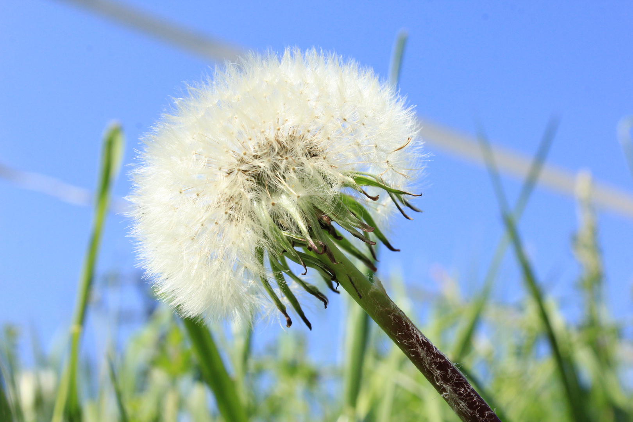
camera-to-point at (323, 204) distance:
8.9 cm
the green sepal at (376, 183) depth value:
9.3 cm
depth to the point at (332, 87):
10.1 cm
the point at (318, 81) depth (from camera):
10.0 cm
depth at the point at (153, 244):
9.5 cm
